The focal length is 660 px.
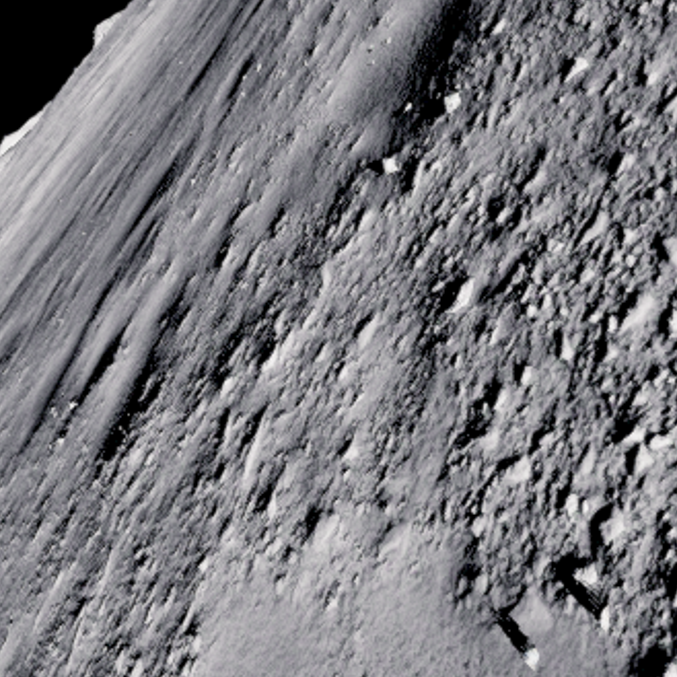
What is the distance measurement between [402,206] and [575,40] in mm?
665

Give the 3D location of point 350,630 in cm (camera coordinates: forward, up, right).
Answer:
(139, -56, 3)

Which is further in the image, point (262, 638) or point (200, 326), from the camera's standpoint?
point (200, 326)

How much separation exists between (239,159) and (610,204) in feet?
9.47

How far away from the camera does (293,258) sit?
2.46 m

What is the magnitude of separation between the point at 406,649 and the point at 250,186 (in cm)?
256

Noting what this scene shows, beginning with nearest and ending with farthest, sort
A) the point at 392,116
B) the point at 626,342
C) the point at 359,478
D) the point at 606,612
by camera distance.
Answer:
the point at 606,612
the point at 626,342
the point at 359,478
the point at 392,116

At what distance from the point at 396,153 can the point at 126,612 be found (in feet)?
5.65

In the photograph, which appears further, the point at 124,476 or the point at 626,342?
the point at 124,476

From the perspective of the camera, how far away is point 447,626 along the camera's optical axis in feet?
3.91

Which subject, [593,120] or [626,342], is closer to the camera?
[626,342]

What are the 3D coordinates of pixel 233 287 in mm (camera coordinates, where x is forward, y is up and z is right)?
(2870, 242, -444)

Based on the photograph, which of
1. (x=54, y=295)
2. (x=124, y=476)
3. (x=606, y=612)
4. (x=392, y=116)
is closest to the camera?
(x=606, y=612)

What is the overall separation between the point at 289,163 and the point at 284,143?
0.84ft

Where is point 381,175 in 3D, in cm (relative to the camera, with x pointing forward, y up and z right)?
(213, 55, 15)

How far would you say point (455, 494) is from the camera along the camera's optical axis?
1290mm

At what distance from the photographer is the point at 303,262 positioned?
2.36 m

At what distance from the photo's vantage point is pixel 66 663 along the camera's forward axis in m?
2.56

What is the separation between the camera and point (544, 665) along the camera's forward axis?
3.32ft

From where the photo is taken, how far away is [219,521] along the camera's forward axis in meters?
2.06

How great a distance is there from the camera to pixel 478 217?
1.58 m

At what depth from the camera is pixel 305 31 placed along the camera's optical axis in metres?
3.88

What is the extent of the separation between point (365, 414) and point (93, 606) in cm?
152
